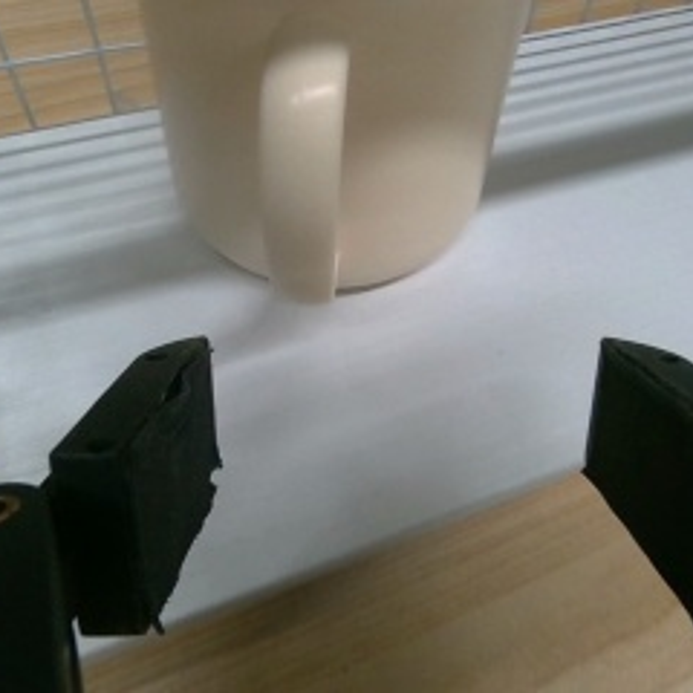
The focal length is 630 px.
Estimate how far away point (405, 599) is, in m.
0.140
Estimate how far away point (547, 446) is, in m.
0.146
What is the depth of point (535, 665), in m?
0.134
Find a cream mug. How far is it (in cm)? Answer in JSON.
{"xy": [330, 96], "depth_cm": 9.2}
